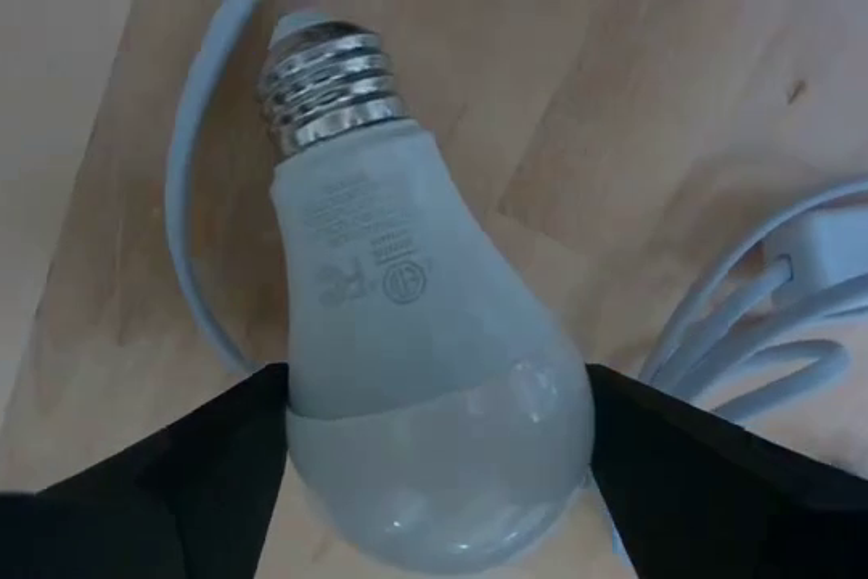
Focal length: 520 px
[INFO] range to the lightbulb located at (413, 324): 3 inches
